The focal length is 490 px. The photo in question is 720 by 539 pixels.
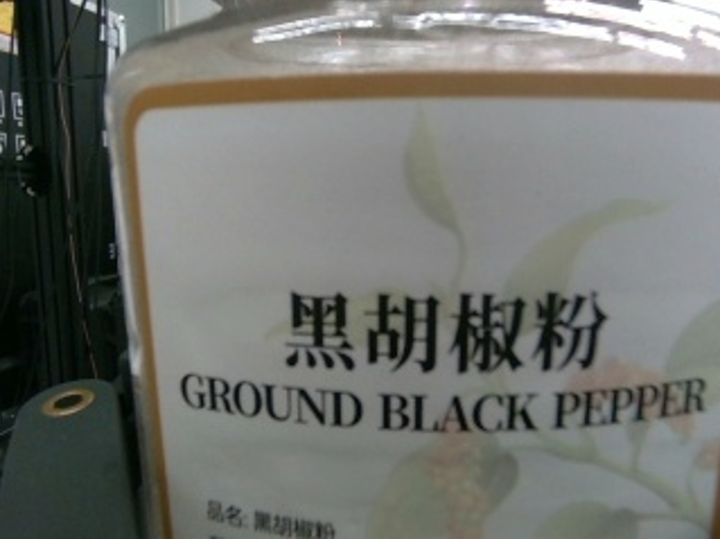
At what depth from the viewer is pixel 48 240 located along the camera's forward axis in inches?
45.51

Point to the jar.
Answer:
(454,292)

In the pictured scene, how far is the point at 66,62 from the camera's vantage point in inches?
43.32

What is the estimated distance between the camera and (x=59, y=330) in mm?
1214

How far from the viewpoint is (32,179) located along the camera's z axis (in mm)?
1114

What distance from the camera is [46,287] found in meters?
1.180

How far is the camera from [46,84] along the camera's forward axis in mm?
1087
